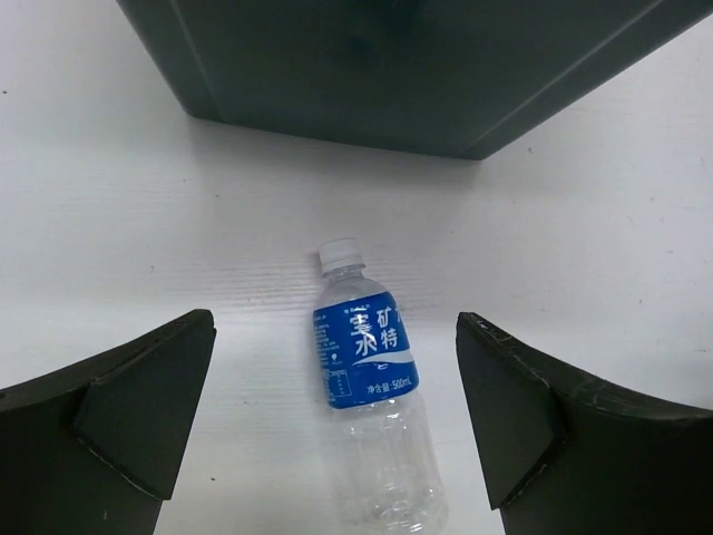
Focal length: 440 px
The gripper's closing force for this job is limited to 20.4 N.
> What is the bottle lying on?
The bottle is lying on a white surface.
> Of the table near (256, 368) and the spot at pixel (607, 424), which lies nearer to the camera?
The closer one is the spot at pixel (607, 424).
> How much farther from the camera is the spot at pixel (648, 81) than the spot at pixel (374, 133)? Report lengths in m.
By about 0.090 m.
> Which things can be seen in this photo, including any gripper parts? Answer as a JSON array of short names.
["plastic bottle", "dark box-like object", "gripper fingers", "white surface"]
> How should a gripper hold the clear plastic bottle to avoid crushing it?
Gently, with light grip force
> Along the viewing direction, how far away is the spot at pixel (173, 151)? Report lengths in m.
About 0.344 m.
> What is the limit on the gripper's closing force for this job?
The closing force is limited to 20.4 N.
